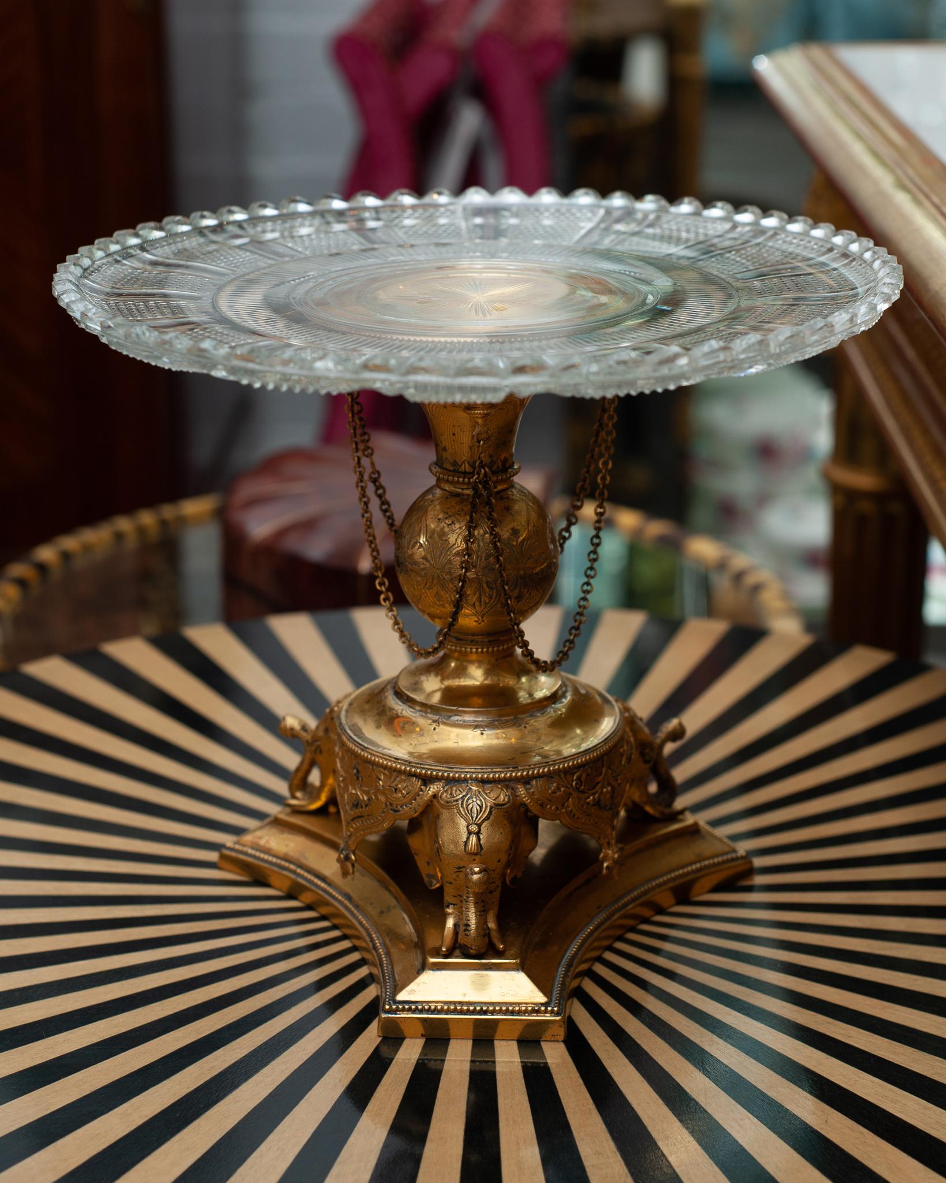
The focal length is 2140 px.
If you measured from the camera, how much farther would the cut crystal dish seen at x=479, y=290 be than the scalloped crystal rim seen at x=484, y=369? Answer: About 0.120 m.
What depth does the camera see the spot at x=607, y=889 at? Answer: About 0.696 m.
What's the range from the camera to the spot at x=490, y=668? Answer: About 0.689 m.
